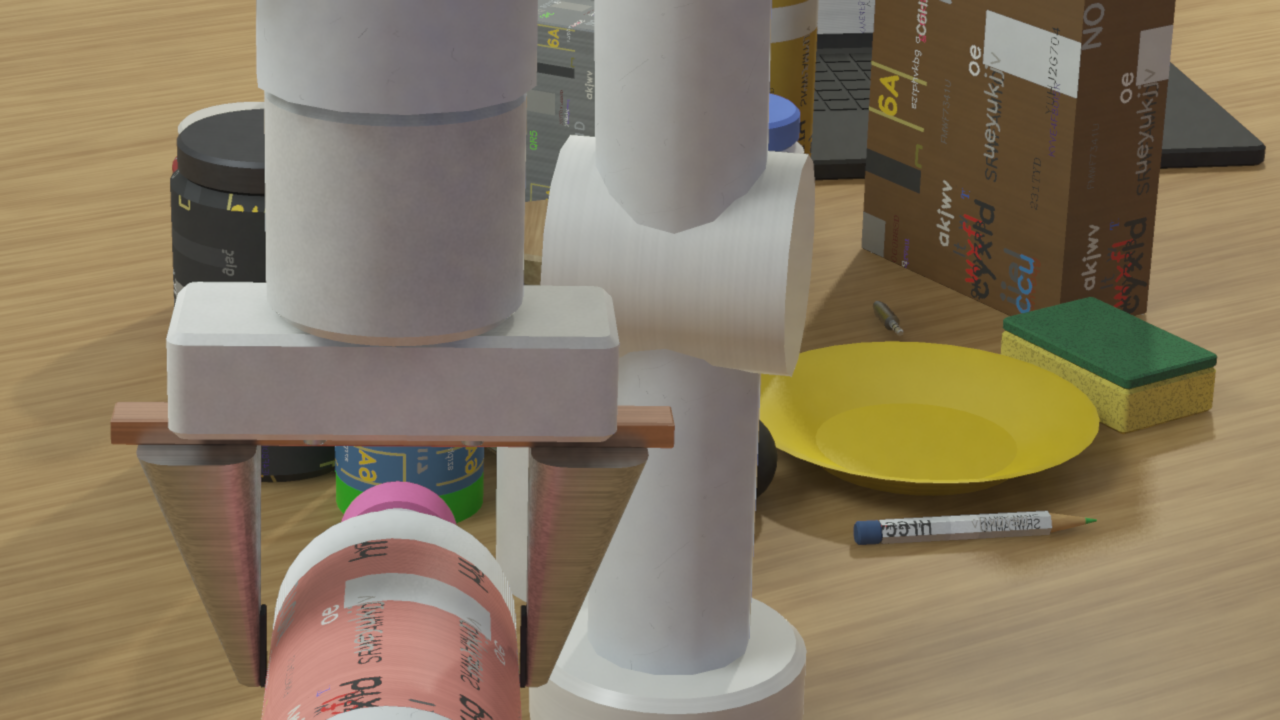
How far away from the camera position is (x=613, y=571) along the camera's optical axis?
1.110 metres

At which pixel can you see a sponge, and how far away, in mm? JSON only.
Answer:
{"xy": [1115, 362], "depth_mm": 1422}

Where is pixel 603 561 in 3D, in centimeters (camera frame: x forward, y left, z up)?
(111.3, 1.3, -7.2)

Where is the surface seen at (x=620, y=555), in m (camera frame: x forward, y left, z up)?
(1.105, 0.007, -0.070)

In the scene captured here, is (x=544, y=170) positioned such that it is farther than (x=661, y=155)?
Yes

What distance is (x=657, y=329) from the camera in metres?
1.059

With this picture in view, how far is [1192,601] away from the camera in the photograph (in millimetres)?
1260

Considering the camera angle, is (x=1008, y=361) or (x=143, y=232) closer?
(x=1008, y=361)

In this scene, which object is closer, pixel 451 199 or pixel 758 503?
pixel 451 199

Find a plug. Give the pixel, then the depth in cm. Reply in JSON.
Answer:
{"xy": [887, 317], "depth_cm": 152.7}

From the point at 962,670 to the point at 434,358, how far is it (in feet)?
1.899

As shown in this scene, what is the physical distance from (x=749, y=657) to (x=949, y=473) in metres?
0.258

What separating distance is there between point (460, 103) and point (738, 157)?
414 millimetres

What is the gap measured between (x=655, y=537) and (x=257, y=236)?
284mm

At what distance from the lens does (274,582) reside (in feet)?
4.118

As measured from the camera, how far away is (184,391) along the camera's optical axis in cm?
65.9

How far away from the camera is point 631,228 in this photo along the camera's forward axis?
105.1 cm

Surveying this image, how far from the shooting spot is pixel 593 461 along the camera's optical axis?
0.676 meters

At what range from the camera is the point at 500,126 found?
646 millimetres
